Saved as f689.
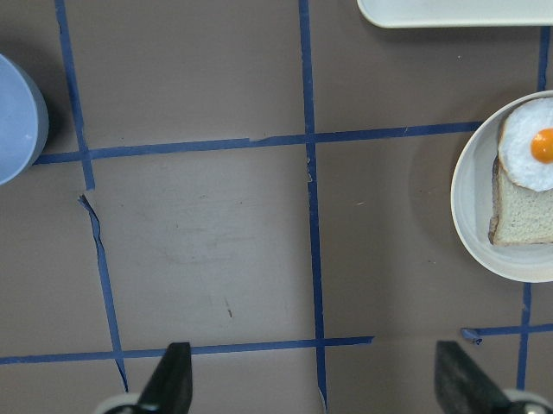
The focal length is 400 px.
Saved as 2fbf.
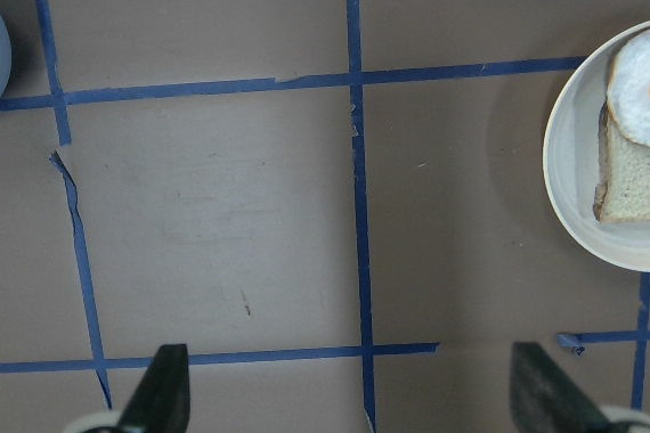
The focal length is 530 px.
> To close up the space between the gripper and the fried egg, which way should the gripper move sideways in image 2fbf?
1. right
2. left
1
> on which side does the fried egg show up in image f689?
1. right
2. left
1
